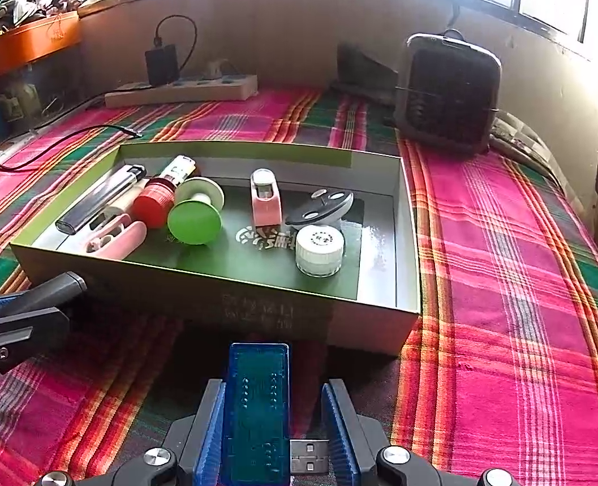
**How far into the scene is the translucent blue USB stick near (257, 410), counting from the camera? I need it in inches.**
4.1 inches.

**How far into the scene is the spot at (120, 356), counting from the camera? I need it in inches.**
6.1 inches.

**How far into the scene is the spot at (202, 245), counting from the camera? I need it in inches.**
8.6 inches.

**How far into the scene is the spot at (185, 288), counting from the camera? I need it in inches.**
6.2 inches.

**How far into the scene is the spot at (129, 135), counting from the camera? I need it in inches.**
15.3 inches.

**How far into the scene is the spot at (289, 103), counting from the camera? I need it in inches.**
18.9 inches.

